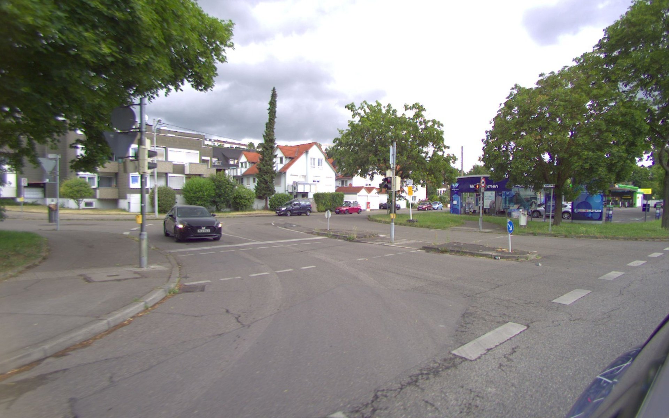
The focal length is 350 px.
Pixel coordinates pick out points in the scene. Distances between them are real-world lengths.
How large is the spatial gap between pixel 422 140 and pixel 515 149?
384 inches

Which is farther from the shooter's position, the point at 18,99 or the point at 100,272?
the point at 100,272

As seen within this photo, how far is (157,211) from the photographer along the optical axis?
3029cm

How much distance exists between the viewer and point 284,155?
52.0 metres

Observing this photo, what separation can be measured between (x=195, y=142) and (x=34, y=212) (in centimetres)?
1614

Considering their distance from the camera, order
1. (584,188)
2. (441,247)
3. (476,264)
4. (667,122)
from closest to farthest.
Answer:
1. (476,264)
2. (441,247)
3. (667,122)
4. (584,188)

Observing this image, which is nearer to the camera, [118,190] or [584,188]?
[584,188]

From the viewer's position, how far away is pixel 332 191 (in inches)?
2246

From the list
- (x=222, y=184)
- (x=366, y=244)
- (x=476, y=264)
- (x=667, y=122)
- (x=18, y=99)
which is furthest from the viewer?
(x=222, y=184)

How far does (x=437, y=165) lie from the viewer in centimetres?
2824

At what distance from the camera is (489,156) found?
2291cm

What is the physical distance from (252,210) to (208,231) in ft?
90.9

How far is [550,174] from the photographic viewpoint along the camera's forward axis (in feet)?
72.4

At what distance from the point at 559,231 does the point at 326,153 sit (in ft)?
129

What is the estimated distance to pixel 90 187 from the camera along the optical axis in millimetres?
37467

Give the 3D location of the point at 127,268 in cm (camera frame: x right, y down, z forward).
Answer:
(-468, 140, 797)

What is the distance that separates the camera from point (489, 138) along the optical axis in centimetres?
2264

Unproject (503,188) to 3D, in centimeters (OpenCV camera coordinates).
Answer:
(1813, -164, 3622)

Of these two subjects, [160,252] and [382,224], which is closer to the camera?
[160,252]

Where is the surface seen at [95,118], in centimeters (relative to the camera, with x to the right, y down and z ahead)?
(-764, -270, 1126)

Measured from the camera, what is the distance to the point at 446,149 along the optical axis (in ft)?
107

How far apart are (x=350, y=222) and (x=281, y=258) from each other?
53.4 ft

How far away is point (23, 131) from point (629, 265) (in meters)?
20.2
